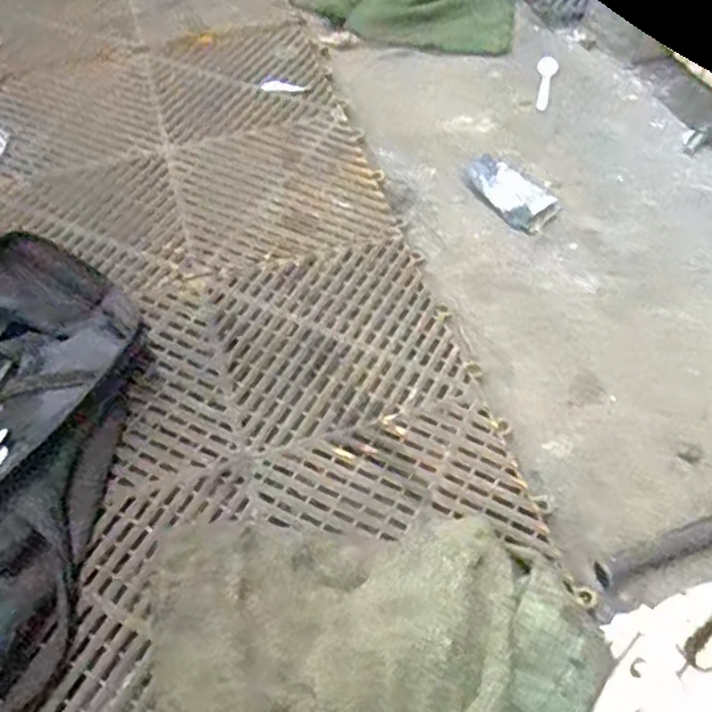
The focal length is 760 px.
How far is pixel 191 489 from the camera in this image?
580 millimetres

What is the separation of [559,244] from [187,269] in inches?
14.10

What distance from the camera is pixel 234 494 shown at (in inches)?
22.64

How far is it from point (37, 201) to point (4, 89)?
0.21 m

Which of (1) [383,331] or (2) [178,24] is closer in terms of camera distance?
(1) [383,331]

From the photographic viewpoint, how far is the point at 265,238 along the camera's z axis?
731mm

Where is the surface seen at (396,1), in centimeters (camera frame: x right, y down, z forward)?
(5.0, -44.2, 94.6)

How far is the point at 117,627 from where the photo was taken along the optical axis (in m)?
0.52

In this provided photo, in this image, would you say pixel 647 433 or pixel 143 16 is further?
pixel 143 16

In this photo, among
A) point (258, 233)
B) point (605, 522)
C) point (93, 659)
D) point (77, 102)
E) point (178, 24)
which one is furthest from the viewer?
point (178, 24)

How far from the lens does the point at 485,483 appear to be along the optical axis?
57.5 cm

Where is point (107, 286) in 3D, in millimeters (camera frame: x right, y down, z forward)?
(-219, -61, 670)

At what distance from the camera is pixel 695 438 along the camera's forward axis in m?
0.60

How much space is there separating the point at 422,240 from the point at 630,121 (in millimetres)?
289

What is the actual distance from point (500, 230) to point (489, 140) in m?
0.14

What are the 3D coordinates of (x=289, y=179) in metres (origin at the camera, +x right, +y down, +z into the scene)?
(-0.069, -0.181, 0.778)

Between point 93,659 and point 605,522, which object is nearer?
point 93,659

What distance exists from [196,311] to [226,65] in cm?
35.9

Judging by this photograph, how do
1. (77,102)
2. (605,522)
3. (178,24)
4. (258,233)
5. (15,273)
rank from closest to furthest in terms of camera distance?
(605,522), (15,273), (258,233), (77,102), (178,24)

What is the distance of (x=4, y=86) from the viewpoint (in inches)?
34.46

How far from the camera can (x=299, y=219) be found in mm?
746

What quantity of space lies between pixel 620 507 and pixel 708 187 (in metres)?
0.38

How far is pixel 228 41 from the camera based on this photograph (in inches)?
35.71
